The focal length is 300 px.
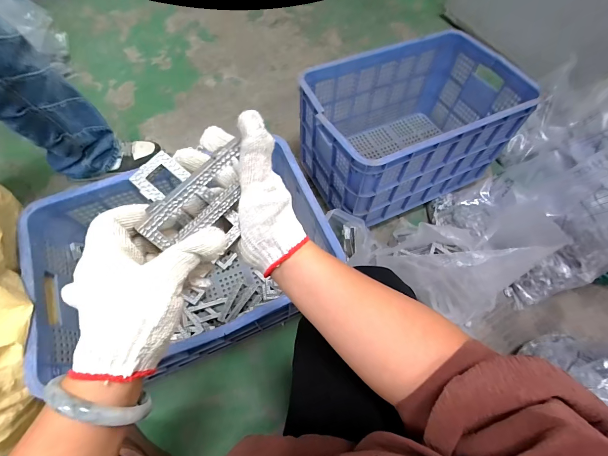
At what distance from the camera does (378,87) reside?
86.0 cm

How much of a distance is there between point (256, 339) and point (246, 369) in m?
0.07

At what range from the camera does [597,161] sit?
0.67m

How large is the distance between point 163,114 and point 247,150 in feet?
3.38

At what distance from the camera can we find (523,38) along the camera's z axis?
3.289ft

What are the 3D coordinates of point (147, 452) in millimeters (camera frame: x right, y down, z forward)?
(-304, 437, 574)

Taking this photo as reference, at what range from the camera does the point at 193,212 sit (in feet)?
0.90

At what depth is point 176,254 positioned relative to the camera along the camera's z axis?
23.7cm

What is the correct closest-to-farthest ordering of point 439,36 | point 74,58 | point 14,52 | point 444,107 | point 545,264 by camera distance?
point 14,52
point 545,264
point 439,36
point 444,107
point 74,58

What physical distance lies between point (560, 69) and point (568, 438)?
3.593 feet

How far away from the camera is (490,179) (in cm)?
74.9

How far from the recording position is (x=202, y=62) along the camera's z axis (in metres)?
1.14

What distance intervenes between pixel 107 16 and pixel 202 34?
39.5cm

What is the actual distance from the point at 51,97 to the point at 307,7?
1.13m

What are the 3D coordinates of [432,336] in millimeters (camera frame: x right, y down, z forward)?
(112, 95, 258)

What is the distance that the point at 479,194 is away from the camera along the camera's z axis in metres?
0.76

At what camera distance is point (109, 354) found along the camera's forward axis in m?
0.19

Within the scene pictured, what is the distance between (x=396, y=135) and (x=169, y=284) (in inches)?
37.07

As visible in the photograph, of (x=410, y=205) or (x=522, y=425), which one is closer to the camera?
(x=522, y=425)

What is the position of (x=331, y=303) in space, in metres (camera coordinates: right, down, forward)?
(0.024, 0.068, 0.265)

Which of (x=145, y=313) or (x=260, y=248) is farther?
(x=260, y=248)

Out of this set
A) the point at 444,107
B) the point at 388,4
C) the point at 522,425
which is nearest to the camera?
the point at 522,425

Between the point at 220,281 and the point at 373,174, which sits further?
the point at 220,281
